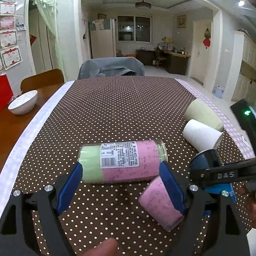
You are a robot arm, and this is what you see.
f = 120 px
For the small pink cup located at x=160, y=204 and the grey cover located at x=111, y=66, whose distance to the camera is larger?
grey cover
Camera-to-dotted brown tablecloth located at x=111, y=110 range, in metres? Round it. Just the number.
0.38
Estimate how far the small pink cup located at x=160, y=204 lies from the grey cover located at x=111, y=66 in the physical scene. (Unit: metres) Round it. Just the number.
0.92
